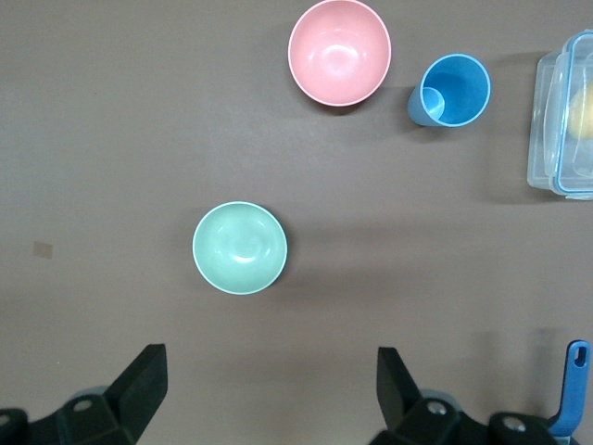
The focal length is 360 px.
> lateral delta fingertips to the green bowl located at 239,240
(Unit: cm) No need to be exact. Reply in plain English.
With respect to the gripper tips, the lateral displacement of the green bowl located at 239,240 is 8 cm left.
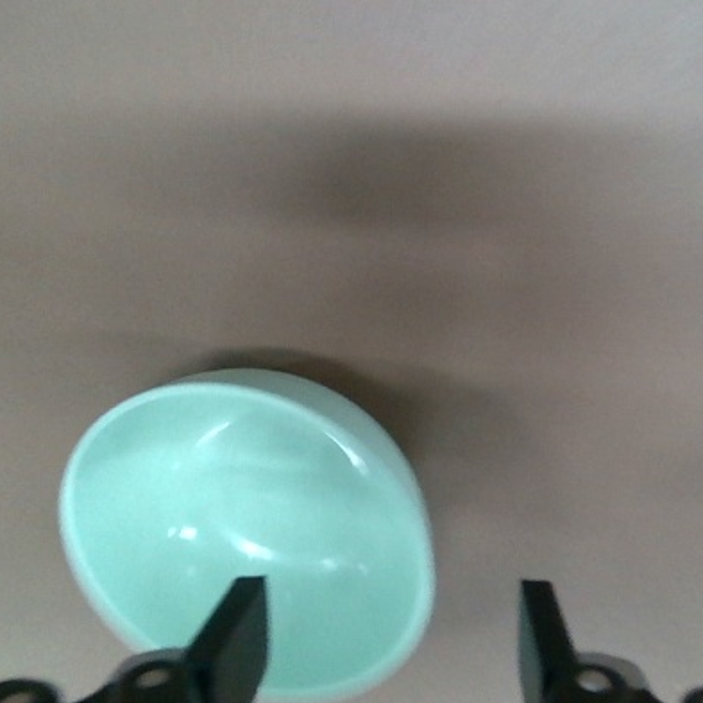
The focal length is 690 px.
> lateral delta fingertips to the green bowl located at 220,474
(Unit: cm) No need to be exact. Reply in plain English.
With respect to the gripper tips, the lateral displacement of the green bowl located at 220,474 is 8 cm left.
